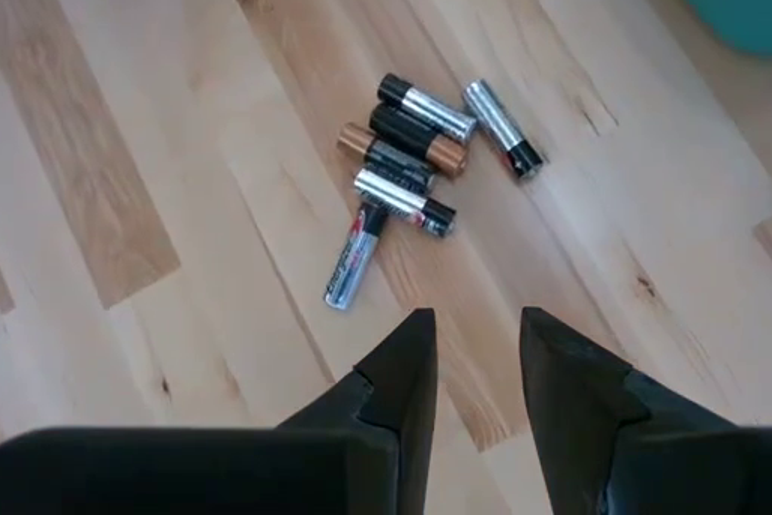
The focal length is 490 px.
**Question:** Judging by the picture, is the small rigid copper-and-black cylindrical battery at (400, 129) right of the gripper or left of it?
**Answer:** Left

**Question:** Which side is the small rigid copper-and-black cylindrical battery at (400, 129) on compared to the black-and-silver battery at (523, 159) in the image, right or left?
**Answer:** Left

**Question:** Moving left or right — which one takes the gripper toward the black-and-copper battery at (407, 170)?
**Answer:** Left

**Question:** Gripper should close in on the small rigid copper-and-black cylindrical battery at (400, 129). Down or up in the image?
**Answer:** Up

